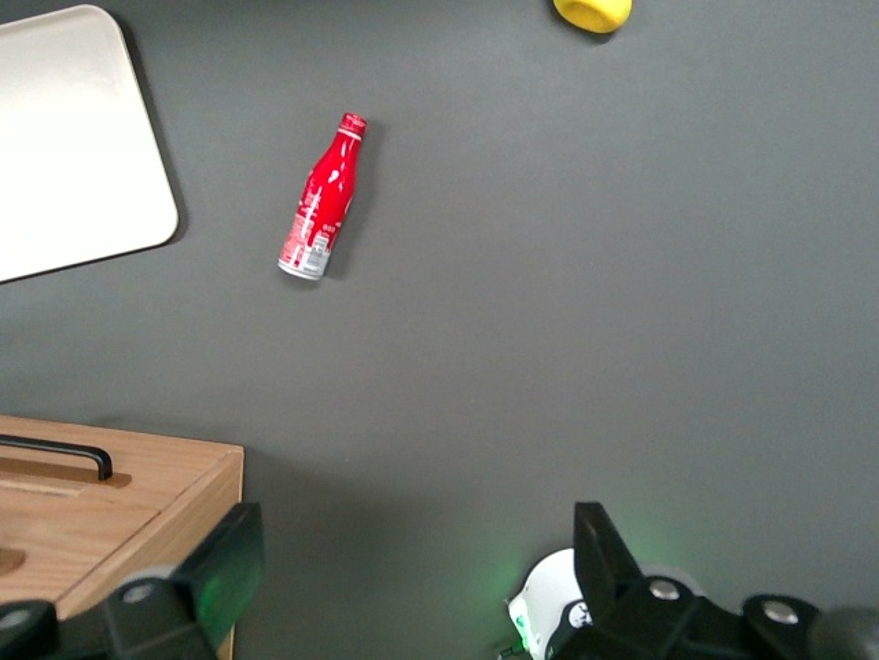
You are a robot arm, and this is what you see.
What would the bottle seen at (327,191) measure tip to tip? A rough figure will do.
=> ~19 cm
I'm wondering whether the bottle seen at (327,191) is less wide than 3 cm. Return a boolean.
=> False
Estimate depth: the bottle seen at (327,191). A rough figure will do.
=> ~58 cm
